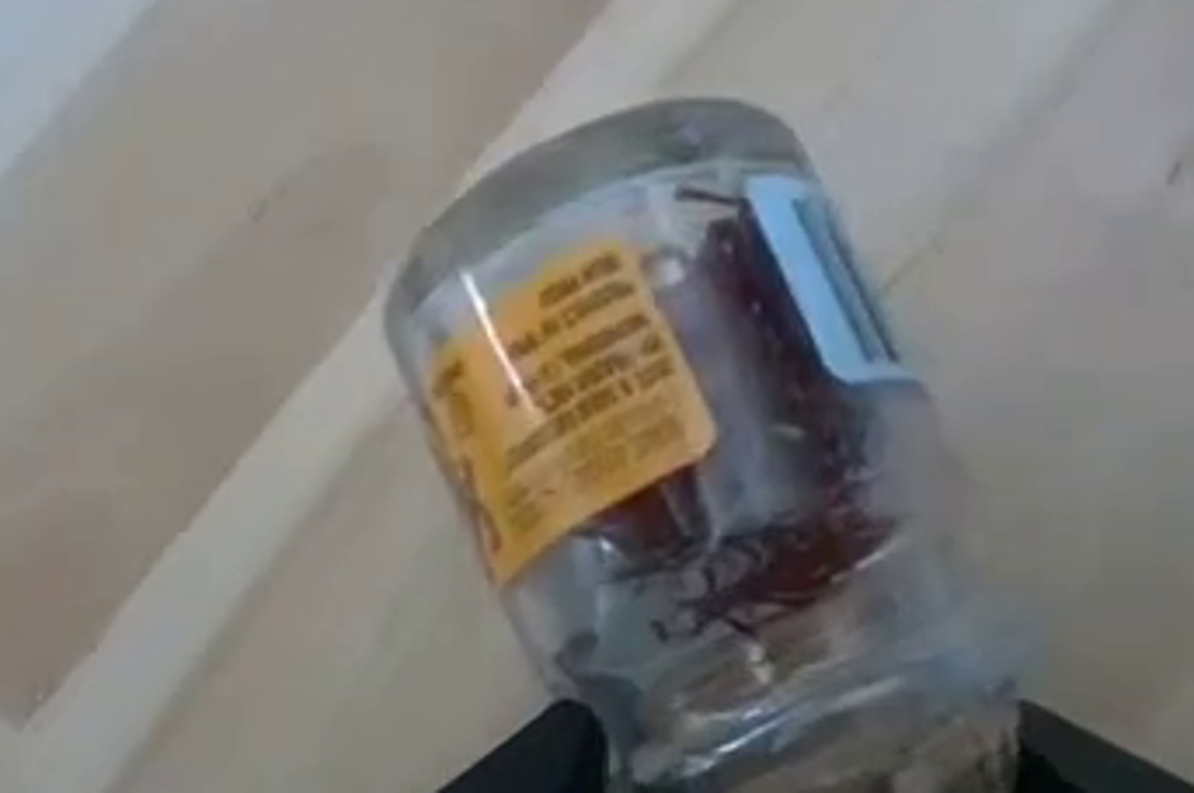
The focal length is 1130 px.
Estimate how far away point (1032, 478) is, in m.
0.119
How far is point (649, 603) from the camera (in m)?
0.093
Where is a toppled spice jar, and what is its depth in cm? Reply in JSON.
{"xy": [673, 401], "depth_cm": 9.2}
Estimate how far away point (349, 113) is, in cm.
13.3
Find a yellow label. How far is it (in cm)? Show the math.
Position in the image: (572, 422)
Endpoints: (450, 471), (670, 330)
Size in pixels = √((670 - 450)² + (471 - 330)²) = 261 px
Real size ≈ 2.3 cm
Depth = focal length × real size / size in pixels = 1130 × 2.3 / 261 = 10.0 cm
